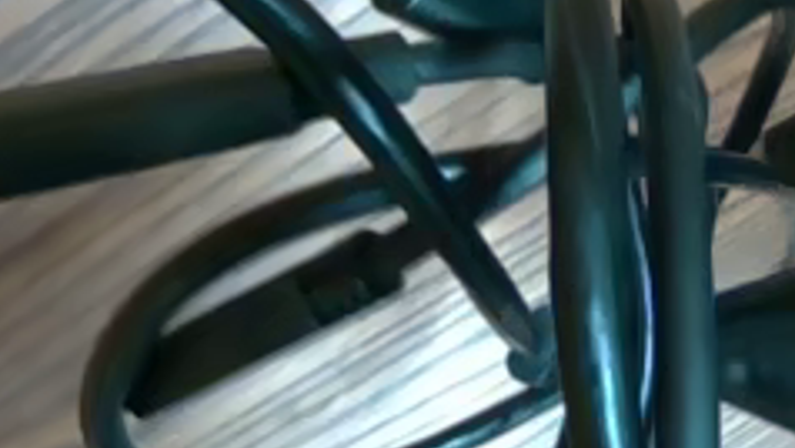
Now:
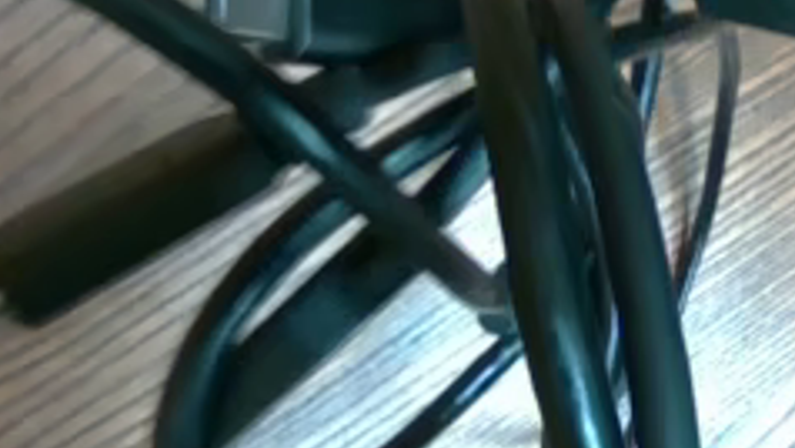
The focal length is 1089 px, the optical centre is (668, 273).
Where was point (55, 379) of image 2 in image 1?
out of view
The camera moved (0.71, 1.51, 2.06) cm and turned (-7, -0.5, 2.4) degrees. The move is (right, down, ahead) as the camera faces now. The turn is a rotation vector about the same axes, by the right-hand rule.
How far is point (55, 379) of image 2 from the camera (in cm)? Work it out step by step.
Same point in image 1: out of view, so can't triangulate
Estimated depth ~ 25.8 cm
